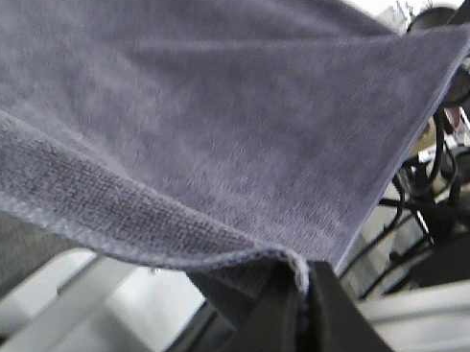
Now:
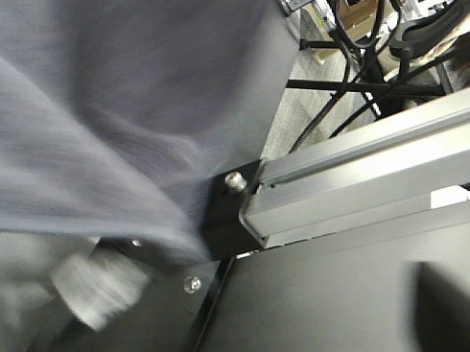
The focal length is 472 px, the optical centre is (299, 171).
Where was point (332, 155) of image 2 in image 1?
[397, 311]
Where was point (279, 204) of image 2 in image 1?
hidden
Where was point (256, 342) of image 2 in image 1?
out of view
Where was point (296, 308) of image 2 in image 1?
out of view
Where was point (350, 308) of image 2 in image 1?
out of view
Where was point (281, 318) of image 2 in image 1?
out of view
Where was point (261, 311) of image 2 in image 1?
out of view
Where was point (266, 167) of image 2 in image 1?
hidden
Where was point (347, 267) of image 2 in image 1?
out of view
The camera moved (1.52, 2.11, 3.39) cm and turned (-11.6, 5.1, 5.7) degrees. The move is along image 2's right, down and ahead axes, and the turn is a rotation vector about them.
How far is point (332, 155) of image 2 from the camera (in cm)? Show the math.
In image 1: (397, 311)
Lens distortion: small
Corrected for the turn = (397, 311) rotated by (11.6, -5.1, -5.7) degrees = (359, 203)
Parallax in y = 203 - 155 = 48 px
Pixels from centre = 203 - 171 = 32 px
Depth = (focal length * move down - pixels from centre * move ahead) / parallax = (472 * 2.11 - 32 * 3.39) / 48 = (995.92 - 108.48) / 48 = 887.44 / 48 = 18.5 cm
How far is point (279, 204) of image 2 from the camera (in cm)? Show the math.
In image 1: hidden, so can't triangulate
Depth by eye ~ 19.2 cm
